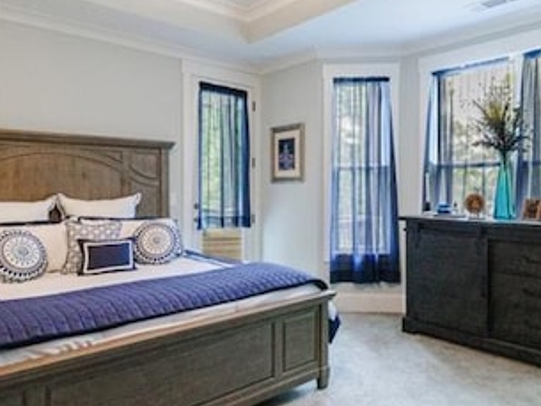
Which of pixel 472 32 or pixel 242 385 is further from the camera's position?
pixel 472 32

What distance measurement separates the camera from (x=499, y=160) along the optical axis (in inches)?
154

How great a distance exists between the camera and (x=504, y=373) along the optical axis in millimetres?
3181

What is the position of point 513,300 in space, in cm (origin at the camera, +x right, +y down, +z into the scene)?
(167, 67, 340)

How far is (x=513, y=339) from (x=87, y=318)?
113 inches

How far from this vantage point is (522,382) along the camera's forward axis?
304 centimetres

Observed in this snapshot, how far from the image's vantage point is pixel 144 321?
2.11 m

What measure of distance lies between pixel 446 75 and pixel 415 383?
8.87 feet

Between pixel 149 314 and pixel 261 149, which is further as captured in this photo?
pixel 261 149

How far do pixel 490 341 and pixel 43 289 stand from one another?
2.99 meters

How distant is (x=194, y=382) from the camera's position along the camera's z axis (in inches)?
89.4

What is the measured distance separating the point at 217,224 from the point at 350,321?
159cm

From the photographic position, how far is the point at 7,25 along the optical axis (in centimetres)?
347

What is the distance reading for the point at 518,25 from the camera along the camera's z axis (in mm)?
3794

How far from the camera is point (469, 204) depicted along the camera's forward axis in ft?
12.8

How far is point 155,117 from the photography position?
4.33 meters

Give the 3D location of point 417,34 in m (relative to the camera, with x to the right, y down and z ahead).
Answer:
(1.27, -1.47, 4.20)

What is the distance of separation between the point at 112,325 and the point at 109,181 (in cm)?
217

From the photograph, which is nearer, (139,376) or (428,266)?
(139,376)

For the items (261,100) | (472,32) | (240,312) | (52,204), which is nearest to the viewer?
(240,312)

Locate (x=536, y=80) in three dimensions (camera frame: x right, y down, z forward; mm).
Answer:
(2027, -941, 3734)

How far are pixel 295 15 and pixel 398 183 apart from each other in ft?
5.94

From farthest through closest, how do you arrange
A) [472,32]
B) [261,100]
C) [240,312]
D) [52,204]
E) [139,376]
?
[261,100]
[472,32]
[52,204]
[240,312]
[139,376]
